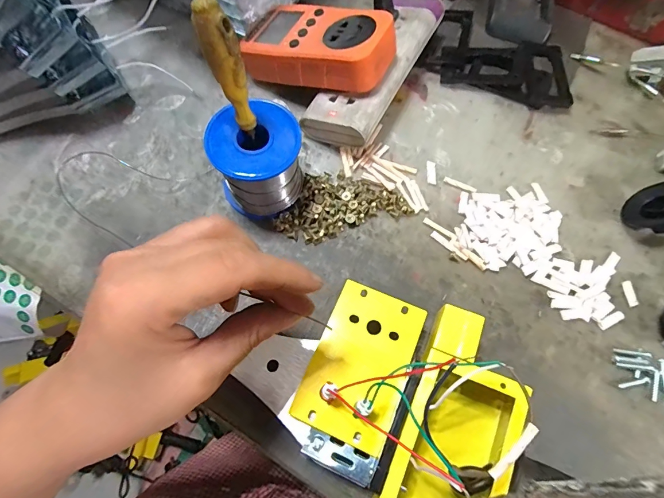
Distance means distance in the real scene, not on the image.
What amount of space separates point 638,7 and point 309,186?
14.74 inches

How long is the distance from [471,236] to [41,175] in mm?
355

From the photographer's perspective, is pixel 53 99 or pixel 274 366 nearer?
pixel 274 366

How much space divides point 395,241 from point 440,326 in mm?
87

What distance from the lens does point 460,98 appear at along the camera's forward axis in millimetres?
357

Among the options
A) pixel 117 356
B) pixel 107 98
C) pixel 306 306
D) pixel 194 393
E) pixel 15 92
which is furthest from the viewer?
pixel 107 98

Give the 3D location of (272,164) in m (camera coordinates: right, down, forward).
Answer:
(-0.040, -0.058, 0.256)

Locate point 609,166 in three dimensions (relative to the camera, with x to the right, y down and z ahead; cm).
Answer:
(24.9, -7.4, 33.6)

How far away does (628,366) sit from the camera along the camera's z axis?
0.887 ft

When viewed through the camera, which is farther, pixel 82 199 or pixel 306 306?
pixel 82 199

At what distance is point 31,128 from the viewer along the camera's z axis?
0.313 metres

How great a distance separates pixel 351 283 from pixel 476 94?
233 mm

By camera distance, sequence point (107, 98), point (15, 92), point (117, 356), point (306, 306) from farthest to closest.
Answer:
point (107, 98), point (15, 92), point (306, 306), point (117, 356)

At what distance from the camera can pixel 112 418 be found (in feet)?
0.492

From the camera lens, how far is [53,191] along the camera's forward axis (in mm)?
303

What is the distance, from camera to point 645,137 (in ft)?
1.134

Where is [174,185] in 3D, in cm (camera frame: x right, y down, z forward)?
(-13.1, -5.3, 31.1)

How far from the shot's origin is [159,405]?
0.152 meters

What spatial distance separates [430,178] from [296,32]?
0.164 metres

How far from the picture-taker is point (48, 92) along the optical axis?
11.58 inches

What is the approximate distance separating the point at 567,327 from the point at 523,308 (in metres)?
0.034

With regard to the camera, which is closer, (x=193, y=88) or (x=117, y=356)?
(x=117, y=356)

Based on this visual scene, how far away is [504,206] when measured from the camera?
31.3cm
